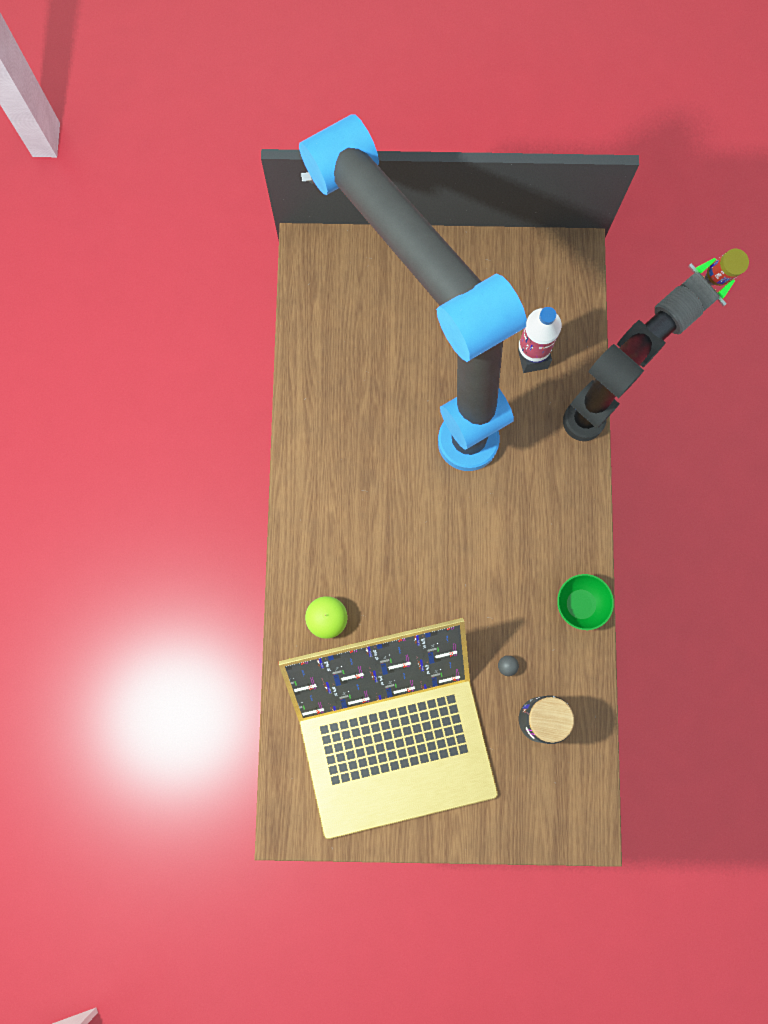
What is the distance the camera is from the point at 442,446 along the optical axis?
203.5 centimetres

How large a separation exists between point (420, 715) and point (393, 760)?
0.320 feet

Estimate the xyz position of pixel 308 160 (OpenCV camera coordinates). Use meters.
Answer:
(-0.125, -0.580, 1.703)

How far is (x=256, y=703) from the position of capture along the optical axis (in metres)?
2.85

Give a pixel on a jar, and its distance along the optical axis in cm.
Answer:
(546, 719), 183.4 cm

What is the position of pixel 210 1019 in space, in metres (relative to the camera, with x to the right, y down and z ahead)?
(-0.453, 1.324, 2.692)

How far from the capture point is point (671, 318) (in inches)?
78.10

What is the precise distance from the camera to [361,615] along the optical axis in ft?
6.58

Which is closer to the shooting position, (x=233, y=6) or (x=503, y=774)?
(x=503, y=774)

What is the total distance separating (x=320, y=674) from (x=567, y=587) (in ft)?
1.68

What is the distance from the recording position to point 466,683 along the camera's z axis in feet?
6.46

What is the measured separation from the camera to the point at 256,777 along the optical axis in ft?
9.22

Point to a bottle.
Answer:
(540,334)

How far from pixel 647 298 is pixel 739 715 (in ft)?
4.07

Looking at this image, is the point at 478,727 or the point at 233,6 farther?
the point at 233,6

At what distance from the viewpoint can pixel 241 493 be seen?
296.7 centimetres

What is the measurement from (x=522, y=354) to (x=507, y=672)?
0.62 m

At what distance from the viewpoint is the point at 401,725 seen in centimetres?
195.2

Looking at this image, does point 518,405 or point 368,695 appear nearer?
point 368,695
